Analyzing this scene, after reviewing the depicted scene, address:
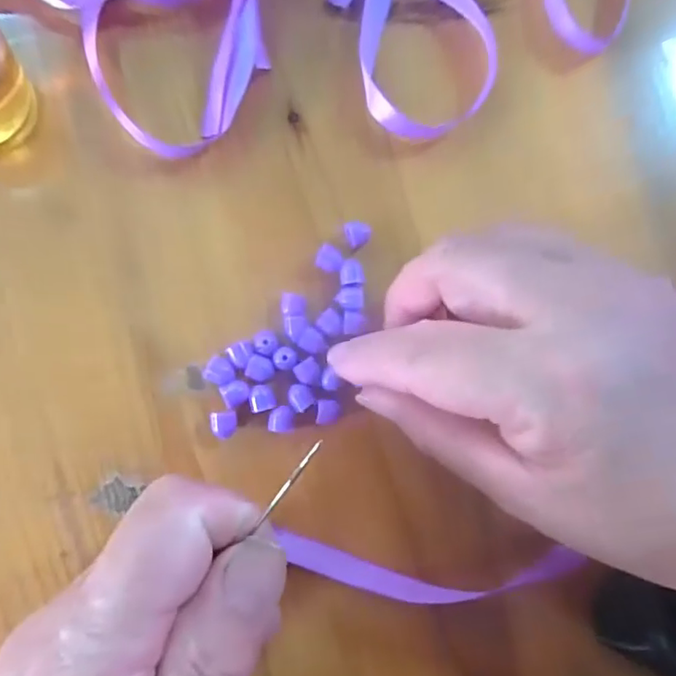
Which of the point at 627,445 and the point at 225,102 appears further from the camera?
the point at 225,102

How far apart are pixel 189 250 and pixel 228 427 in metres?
0.06

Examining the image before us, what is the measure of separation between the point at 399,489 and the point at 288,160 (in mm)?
123

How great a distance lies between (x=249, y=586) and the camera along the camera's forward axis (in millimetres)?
134

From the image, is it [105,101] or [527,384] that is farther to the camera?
[105,101]

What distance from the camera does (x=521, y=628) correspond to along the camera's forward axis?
0.19 metres

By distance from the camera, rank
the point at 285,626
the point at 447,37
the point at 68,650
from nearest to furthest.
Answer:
the point at 68,650
the point at 285,626
the point at 447,37

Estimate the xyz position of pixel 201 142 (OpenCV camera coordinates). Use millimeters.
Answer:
(-48, -69, 196)

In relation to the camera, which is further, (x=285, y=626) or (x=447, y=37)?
(x=447, y=37)

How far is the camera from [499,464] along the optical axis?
15.2 cm

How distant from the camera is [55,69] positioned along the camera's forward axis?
0.20 m

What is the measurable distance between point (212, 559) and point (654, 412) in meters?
0.11

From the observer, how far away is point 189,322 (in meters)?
0.19

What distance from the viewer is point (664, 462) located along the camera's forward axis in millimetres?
126

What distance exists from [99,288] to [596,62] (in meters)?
0.20

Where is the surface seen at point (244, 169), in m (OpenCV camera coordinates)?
(-0.033, -0.060, 0.197)

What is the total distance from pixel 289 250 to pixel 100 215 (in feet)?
0.21

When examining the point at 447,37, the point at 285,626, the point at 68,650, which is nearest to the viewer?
the point at 68,650

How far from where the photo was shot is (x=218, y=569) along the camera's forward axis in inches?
5.28

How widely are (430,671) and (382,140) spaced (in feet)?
0.61

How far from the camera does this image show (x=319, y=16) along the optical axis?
20.7 cm

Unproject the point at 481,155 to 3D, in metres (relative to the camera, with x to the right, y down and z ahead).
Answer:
(0.053, -0.067, 0.206)

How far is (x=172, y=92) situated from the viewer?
0.646 feet
